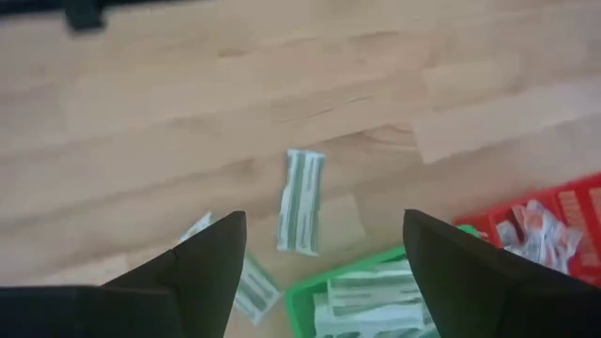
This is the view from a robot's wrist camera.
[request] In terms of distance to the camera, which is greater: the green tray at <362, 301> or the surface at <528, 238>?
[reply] I'd go with the surface at <528, 238>.
